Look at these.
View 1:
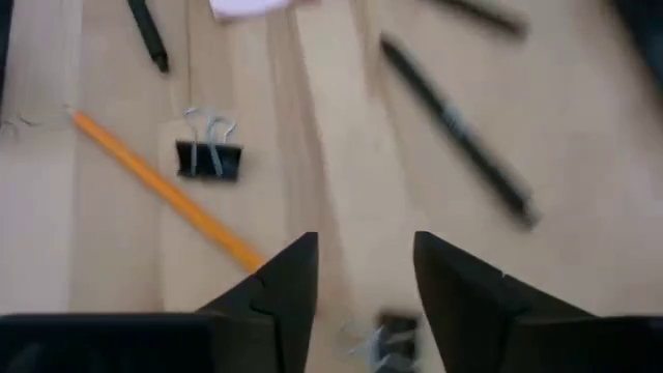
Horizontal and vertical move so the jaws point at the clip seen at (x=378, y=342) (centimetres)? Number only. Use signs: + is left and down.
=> -1.1, 7.1
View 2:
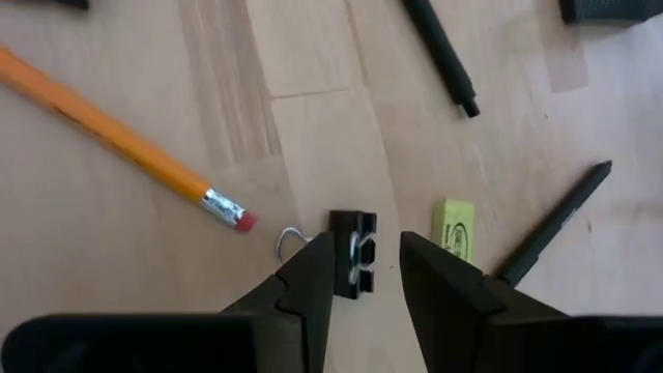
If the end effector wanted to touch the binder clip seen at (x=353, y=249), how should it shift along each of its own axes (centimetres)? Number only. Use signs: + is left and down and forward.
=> 0.2, 1.3, 1.9
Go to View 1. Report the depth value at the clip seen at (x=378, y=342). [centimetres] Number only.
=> 16.2
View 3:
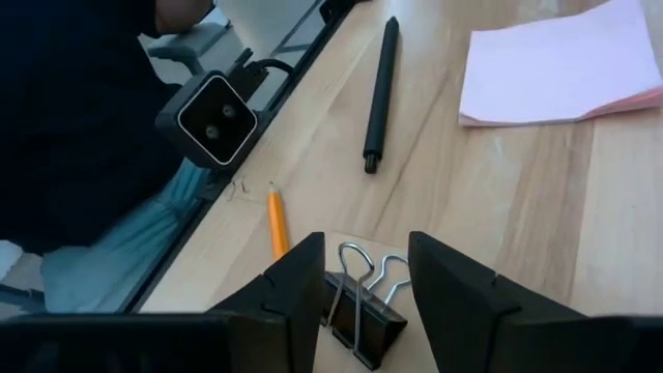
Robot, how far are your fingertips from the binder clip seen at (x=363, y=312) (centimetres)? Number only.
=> 2.8
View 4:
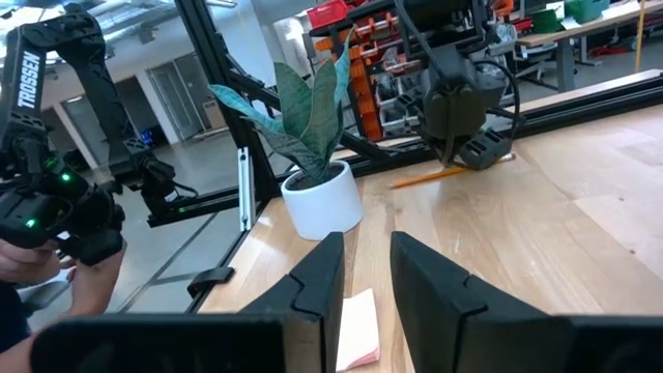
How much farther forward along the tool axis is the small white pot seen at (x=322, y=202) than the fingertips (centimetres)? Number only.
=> 28.8
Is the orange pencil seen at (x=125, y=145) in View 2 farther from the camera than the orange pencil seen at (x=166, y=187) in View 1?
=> no
